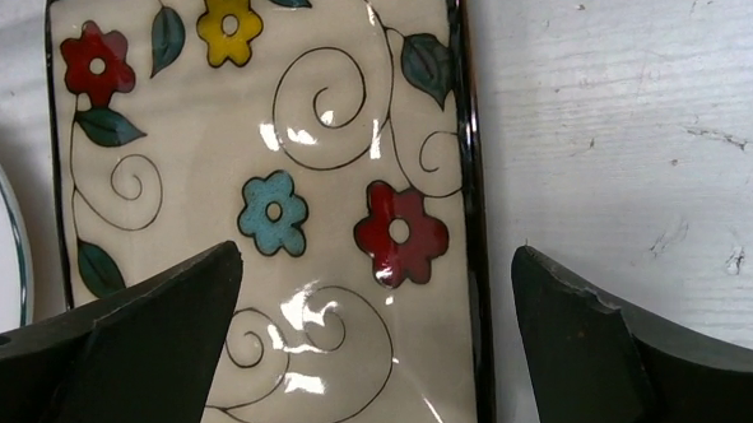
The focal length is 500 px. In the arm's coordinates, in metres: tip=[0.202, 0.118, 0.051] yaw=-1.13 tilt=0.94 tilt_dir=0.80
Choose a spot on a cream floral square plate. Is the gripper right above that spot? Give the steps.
Cream floral square plate: at (261, 86)
Going straight down, the gripper lands at: (412, 248)
Gap right in the image: about -0.066 m
Gap up in the image: about 0.061 m
Image right, in the arm's axes = (cos(yaw), sin(yaw)) = (cos(-1.13), sin(-1.13)) = (0.427, -0.904)
Image up, in the arm's axes = (-sin(yaw), cos(yaw)) = (0.904, 0.427)
Move = gap right * image right + gap up * image up = -0.066 * (0.427, -0.904) + 0.061 * (0.904, 0.427) = (0.027, 0.086) m
Target = tip + move = (0.202, 0.118) + (0.027, 0.086) = (0.229, 0.204) m
Distance to move = sqrt(0.027^2 + 0.086^2) = 0.090 m
Lined up (within 0.02 m)? 0.090 >= 0.02, so no
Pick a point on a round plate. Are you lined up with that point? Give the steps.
Round plate: at (9, 297)
Going straight down, the gripper lands at: (412, 248)
Gap right in the image: about -0.258 m
Gap up in the image: about -0.045 m
Image right, in the arm's axes = (cos(yaw), sin(yaw)) = (cos(-1.13), sin(-1.13)) = (0.427, -0.904)
Image up, in the arm's axes = (-sin(yaw), cos(yaw)) = (0.904, 0.427)
Move = gap right * image right + gap up * image up = -0.258 * (0.427, -0.904) + (-0.045) * (0.904, 0.427) = (-0.151, 0.214) m
Target = tip + move = (0.202, 0.118) + (-0.151, 0.214) = (0.051, 0.332) m
Distance to move = sqrt((-0.151)^2 + 0.214^2) = 0.262 m
Lined up (within 0.02 m)? 0.262 >= 0.02, so no
